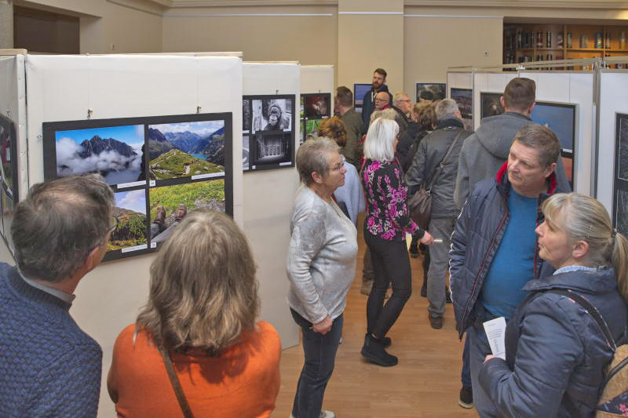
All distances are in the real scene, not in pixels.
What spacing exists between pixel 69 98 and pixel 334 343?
173 centimetres

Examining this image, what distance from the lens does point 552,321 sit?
1.93m

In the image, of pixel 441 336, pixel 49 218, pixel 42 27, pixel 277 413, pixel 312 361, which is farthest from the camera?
pixel 42 27

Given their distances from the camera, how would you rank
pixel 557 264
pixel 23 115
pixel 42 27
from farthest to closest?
pixel 42 27, pixel 23 115, pixel 557 264

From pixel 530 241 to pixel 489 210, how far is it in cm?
21

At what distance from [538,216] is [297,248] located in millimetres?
1093

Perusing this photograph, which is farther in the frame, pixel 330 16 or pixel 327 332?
pixel 330 16

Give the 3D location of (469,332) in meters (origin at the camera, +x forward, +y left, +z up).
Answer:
(3.09, -0.72, -0.57)

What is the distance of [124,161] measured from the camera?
3.21 meters

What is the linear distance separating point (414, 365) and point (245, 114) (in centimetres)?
217

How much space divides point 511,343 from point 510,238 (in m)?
0.70

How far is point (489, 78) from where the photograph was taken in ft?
22.2

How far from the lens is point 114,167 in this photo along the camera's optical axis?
3174 mm

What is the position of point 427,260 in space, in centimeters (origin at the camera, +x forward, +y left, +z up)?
(666, -112, -51)

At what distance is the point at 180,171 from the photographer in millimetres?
3486

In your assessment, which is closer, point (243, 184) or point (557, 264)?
point (557, 264)

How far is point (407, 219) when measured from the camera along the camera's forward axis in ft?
14.8

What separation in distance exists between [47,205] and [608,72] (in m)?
3.00

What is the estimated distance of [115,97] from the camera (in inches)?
125

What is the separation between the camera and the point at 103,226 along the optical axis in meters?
1.75

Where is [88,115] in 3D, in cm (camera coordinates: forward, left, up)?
(308, 103, 43)

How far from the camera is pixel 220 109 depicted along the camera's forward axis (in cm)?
363

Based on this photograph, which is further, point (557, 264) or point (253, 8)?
point (253, 8)
